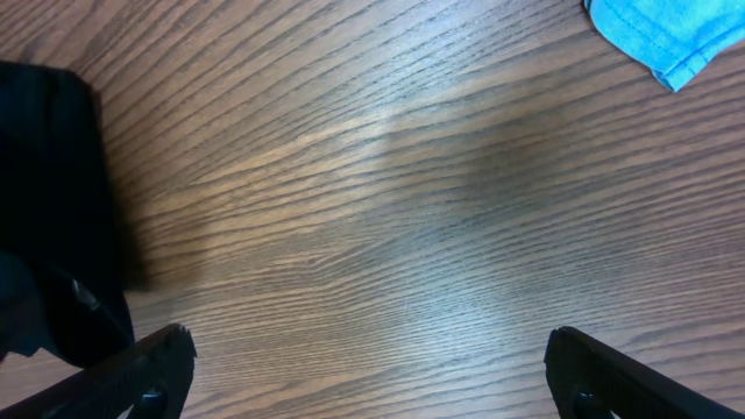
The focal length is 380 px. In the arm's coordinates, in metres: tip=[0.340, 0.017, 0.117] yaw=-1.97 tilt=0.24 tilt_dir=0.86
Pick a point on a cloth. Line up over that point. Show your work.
Cloth: at (673, 33)
Where the gripper would land: (421, 193)
Error right in the picture ≈ 0.102 m
Error up in the picture ≈ 0.081 m
Picture right, in the arm's axes = (cos(yaw), sin(yaw)) = (cos(-1.97), sin(-1.97)) = (-0.389, -0.921)
Picture up, in the arm's axes = (-sin(yaw), cos(yaw)) = (0.921, -0.389)
Move = error right × picture right + error up × picture up = 0.102 × (-0.389, -0.921) + 0.081 × (0.921, -0.389) = (0.035, -0.125) m
Goal = tip + move = (0.340, 0.017) + (0.035, -0.125) = (0.375, -0.108) m
Length of the move = √(0.035² + (-0.125)²) = 0.130 m
Lined up before moving (within 0.02 m)? 0.130 ≥ 0.02, so no
